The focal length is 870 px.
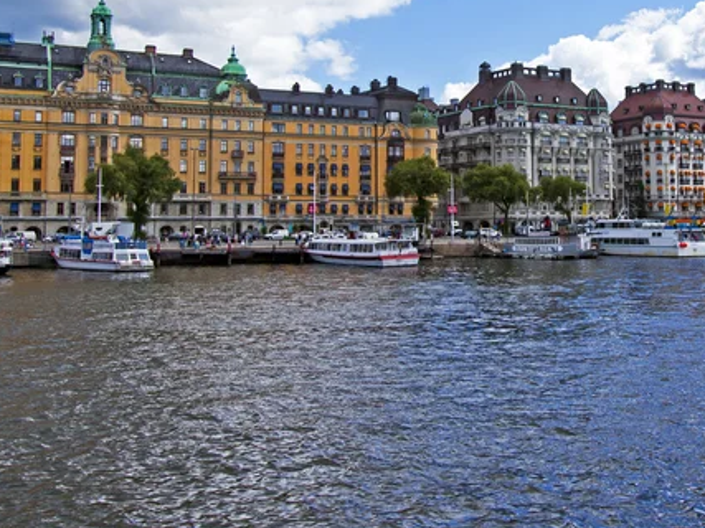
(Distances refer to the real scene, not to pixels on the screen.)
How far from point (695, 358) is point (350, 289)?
36.0 metres

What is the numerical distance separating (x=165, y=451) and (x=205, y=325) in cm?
2349

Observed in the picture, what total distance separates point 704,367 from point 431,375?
10.9 metres

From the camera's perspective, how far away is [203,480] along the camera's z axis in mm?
19231

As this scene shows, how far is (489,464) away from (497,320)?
27.6 m

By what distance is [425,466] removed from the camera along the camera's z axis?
20612mm

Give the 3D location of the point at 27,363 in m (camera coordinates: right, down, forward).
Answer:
(-12.46, 3.83, 32.43)

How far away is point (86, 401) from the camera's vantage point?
26406mm

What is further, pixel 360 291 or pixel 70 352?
pixel 360 291

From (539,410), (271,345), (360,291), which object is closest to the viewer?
(539,410)

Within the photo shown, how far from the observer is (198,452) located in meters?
21.4

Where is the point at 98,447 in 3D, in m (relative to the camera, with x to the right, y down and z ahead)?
(-6.45, 4.67, 21.53)

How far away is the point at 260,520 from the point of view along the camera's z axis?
17003 millimetres

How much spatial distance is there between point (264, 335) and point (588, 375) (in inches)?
618

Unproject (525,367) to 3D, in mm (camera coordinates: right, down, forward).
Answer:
(6651, 3980, 33714)

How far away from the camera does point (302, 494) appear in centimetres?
1853

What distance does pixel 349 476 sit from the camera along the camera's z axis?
19763mm

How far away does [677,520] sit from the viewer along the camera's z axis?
57.8 feet

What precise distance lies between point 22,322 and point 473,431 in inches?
1160

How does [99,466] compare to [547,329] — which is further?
[547,329]

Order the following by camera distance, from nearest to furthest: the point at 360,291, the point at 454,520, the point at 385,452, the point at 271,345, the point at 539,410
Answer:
the point at 454,520
the point at 385,452
the point at 539,410
the point at 271,345
the point at 360,291

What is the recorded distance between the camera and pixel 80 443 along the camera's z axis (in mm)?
21857

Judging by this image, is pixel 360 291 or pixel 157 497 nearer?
pixel 157 497
